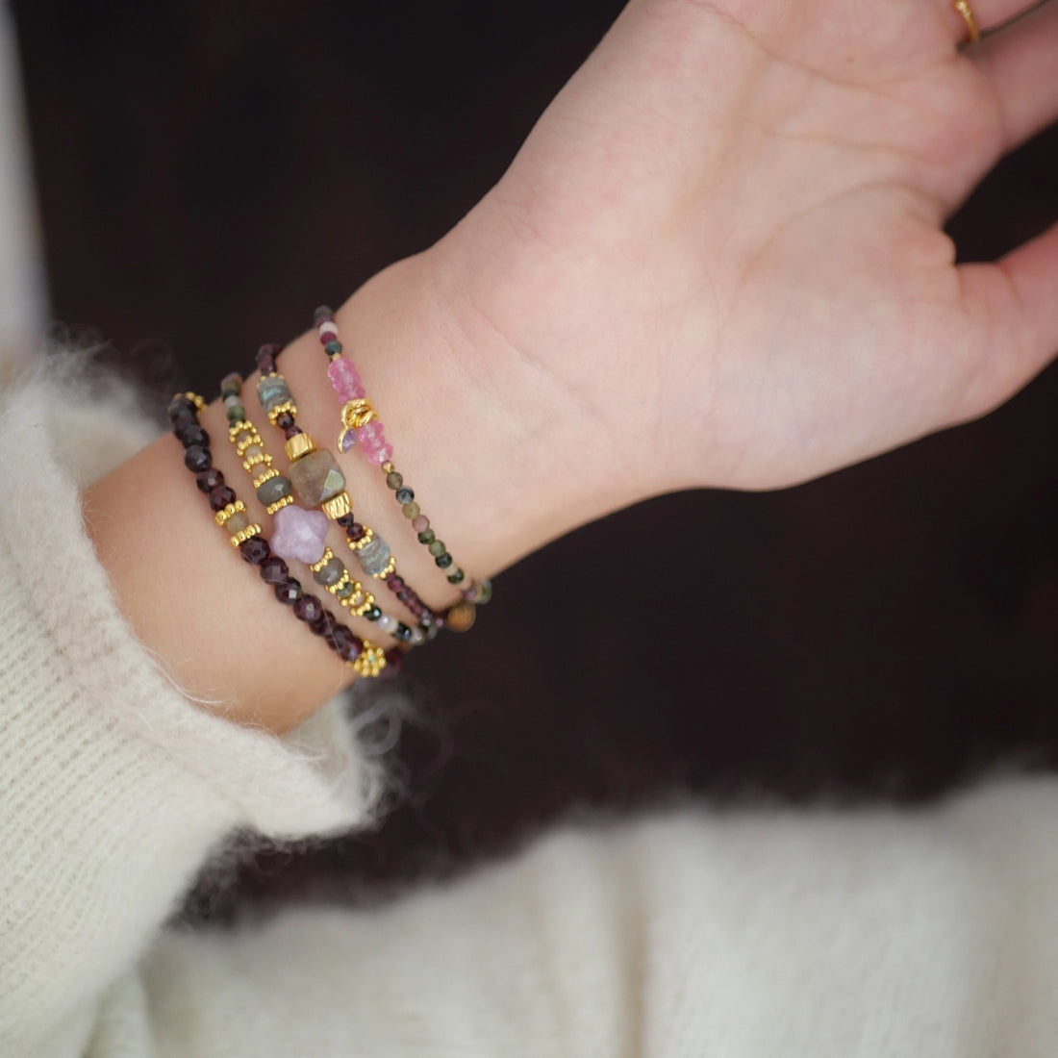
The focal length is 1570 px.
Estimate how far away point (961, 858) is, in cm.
28.1
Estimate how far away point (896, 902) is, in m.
0.277
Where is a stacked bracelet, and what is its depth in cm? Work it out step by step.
Location: (381, 454)
Opposite edges: (314, 314), (473, 622)
Apparent size = sqrt((473 - 314)**2 + (622 - 314)**2) = 347 px
True size ~ 5.8 cm
Depth = focal length * true size / apparent size = 1570 * 5.8 / 347 = 26.2 cm
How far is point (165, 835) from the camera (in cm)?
26.1
